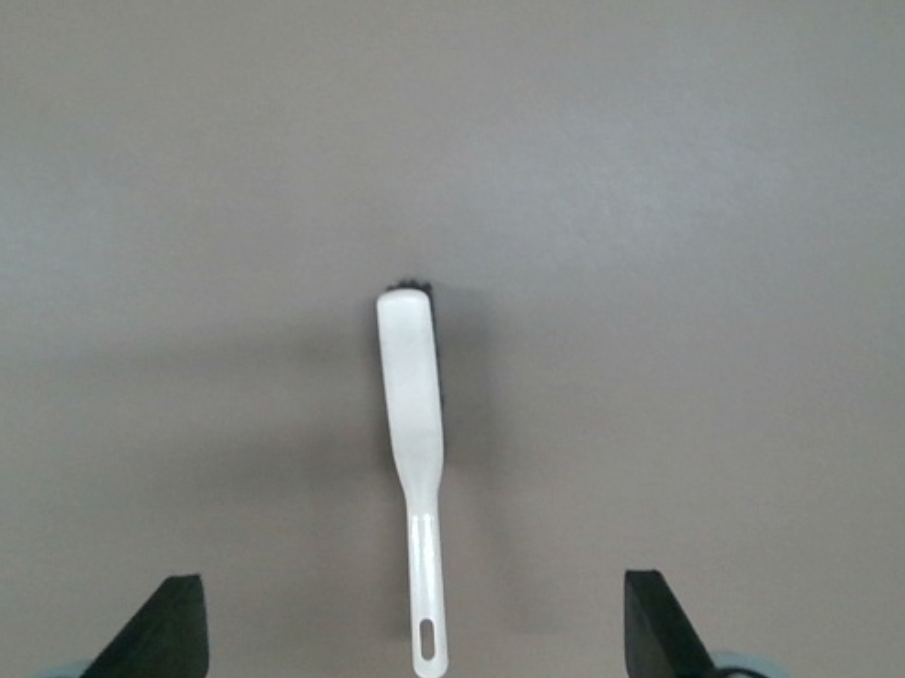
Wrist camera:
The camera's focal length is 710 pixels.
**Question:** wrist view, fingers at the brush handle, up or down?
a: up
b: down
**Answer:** b

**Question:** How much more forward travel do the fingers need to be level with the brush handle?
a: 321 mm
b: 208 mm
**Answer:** a

